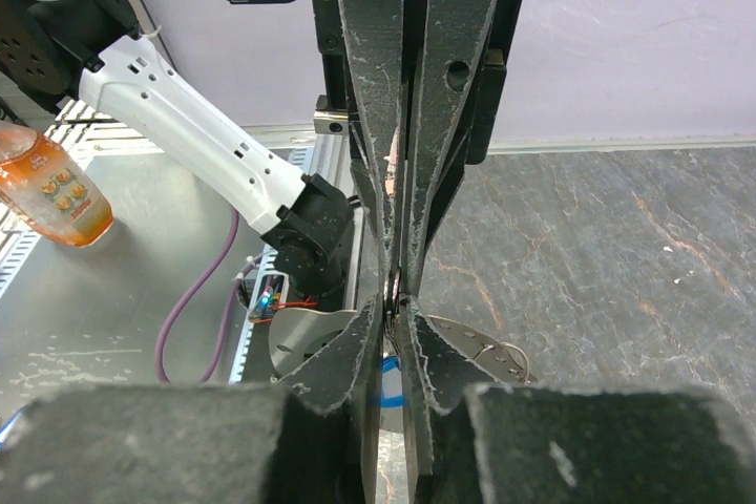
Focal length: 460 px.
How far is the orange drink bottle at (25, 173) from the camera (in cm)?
55.0
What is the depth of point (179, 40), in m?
0.66
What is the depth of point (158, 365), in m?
0.50
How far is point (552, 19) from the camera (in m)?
0.60
